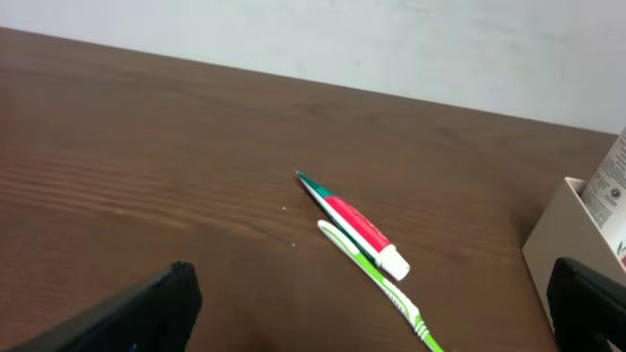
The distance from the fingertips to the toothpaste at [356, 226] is 0.229m.
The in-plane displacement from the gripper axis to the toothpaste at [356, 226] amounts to 0.008m left and 0.131m down.
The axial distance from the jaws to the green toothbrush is 0.122m.
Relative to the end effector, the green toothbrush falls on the right.
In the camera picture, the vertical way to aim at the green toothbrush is down.
